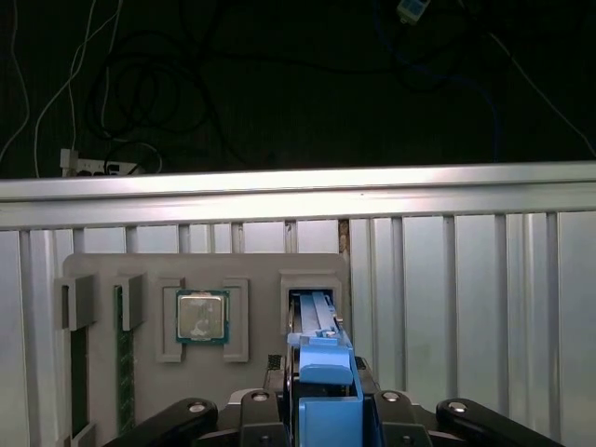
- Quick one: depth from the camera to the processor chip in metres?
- 0.256 m
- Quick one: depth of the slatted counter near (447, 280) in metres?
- 0.280 m
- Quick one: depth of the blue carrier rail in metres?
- 0.122 m
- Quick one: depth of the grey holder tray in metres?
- 0.269 m
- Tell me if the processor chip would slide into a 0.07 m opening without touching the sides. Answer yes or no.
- yes
